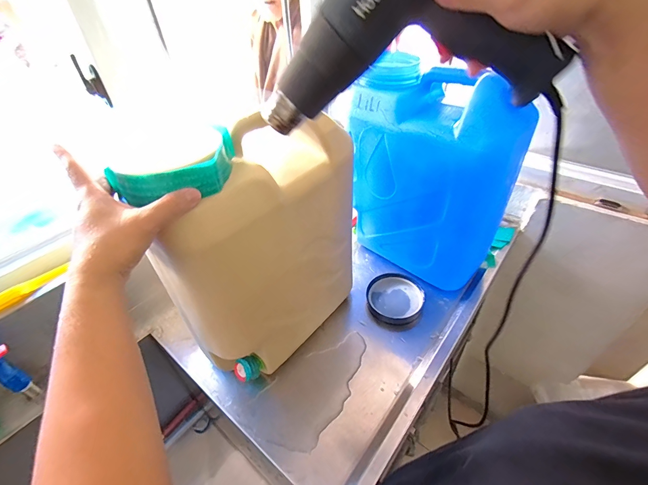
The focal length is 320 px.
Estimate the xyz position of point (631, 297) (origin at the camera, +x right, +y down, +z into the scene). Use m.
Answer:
(0.759, 0.136, 0.797)

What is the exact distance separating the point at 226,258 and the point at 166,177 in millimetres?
106

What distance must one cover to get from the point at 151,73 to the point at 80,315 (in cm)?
105.9

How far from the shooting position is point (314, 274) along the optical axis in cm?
52.2

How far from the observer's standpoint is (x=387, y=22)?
10.13 inches

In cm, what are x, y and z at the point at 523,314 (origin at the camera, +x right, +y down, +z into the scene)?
(61.1, 21.9, 98.8)

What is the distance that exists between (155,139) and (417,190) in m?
0.944

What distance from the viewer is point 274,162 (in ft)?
1.718

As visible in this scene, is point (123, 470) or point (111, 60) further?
point (111, 60)

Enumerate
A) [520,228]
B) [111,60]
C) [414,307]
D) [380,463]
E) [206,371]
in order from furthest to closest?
[111,60], [520,228], [414,307], [206,371], [380,463]

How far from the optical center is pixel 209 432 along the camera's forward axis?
0.858 m

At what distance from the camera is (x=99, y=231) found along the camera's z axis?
28.7 cm

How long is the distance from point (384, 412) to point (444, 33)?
0.530m

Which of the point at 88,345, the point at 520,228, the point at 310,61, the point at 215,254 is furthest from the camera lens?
the point at 520,228

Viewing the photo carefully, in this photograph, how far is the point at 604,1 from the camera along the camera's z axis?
220 mm

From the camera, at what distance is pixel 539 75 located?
273 millimetres

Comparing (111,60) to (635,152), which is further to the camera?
(111,60)

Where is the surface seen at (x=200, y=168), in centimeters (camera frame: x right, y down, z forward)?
(-12.4, -7.4, 32.4)

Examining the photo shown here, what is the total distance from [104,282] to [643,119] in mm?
449

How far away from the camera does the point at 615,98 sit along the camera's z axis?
0.818ft

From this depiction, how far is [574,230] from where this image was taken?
0.758 meters

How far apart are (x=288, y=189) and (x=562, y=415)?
0.347 m

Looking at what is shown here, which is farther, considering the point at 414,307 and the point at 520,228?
the point at 520,228
